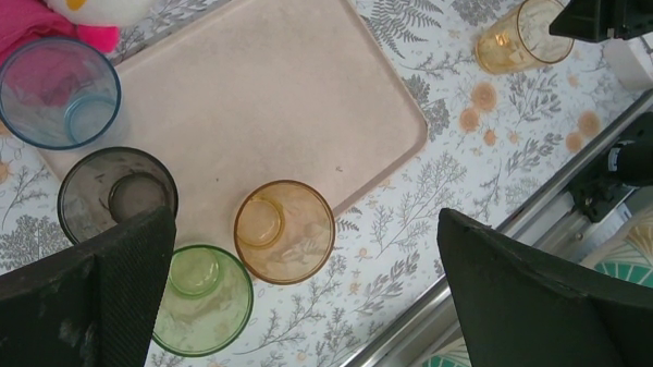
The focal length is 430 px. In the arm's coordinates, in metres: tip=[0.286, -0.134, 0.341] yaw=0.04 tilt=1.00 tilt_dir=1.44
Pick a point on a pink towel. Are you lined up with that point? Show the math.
Pink towel: at (1, 16)
Going straight down, the gripper lands at: (231, 210)
Offset right in the image ≈ -0.206 m
Offset up in the image ≈ 0.167 m
Image right, in the arm's axes = (cos(yaw), sin(yaw)) = (cos(0.04), sin(0.04)) = (0.999, 0.040)
Image up, in the arm's axes = (-sin(yaw), cos(yaw)) = (-0.040, 0.999)
Move = offset right × image right + offset up × image up = -0.206 × (0.999, 0.040) + 0.167 × (-0.040, 0.999) = (-0.212, 0.159) m
Target = tip + move = (0.286, -0.134) + (-0.212, 0.159) = (0.074, 0.025) m
Length of the move = √((-0.212)² + 0.159²) = 0.265 m
Lined up (within 0.02 m)? 0.265 ≥ 0.02, so no
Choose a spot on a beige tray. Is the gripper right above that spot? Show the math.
Beige tray: at (279, 87)
Going straight down, the gripper lands at: (231, 210)
Offset right in the image ≈ 0.052 m
Offset up in the image ≈ 0.141 m
Image right, in the arm's axes = (cos(yaw), sin(yaw)) = (cos(0.04), sin(0.04)) = (0.999, 0.040)
Image up, in the arm's axes = (-sin(yaw), cos(yaw)) = (-0.040, 0.999)
Move = offset right × image right + offset up × image up = 0.052 × (0.999, 0.040) + 0.141 × (-0.040, 0.999) = (0.046, 0.143) m
Target = tip + move = (0.286, -0.134) + (0.046, 0.143) = (0.332, 0.009) m
Length of the move = √(0.046² + 0.143²) = 0.150 m
Lined up (within 0.02 m)? 0.150 ≥ 0.02, so no
